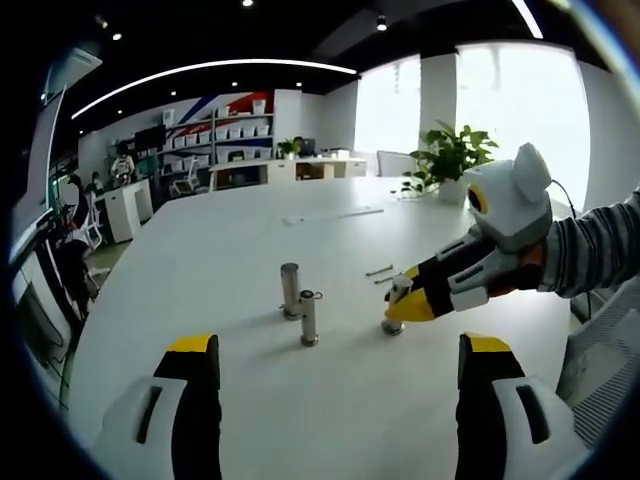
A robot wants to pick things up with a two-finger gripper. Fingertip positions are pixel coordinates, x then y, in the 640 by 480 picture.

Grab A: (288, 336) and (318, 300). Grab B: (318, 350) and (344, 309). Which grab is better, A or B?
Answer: A

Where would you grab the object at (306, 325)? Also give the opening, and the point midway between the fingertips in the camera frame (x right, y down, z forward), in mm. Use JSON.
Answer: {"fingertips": [[288, 319], [327, 318]], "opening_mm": 35, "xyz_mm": [-25, 69, 186]}

